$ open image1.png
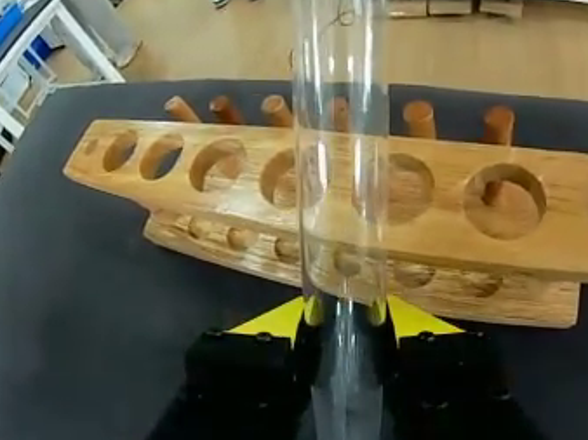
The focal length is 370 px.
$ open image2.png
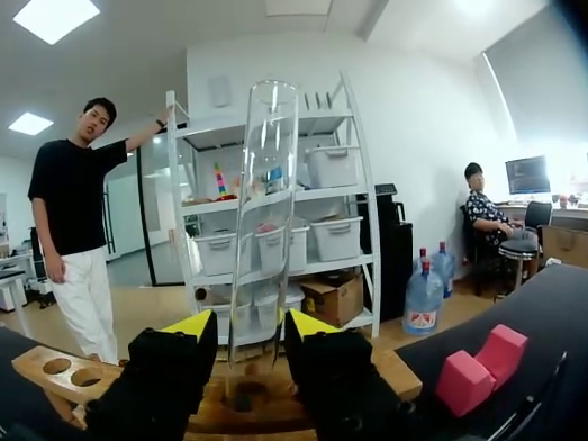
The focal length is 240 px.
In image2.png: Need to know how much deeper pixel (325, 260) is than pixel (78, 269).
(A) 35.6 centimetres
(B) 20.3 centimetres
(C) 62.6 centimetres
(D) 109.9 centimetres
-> C
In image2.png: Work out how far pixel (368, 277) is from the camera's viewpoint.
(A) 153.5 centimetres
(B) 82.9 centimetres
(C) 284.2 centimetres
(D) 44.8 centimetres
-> A
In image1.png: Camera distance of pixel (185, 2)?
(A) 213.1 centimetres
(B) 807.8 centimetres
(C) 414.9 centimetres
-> A
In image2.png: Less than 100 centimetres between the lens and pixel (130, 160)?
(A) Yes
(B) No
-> B
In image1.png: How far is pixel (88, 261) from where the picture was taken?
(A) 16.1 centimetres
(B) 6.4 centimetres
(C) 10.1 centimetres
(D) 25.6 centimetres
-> D
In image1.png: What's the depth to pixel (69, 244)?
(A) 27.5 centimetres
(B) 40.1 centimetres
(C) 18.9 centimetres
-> A
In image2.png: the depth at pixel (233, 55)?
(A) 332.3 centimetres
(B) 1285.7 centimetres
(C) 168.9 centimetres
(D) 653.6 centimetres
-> C
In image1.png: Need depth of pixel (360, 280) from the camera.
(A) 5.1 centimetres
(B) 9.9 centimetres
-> B
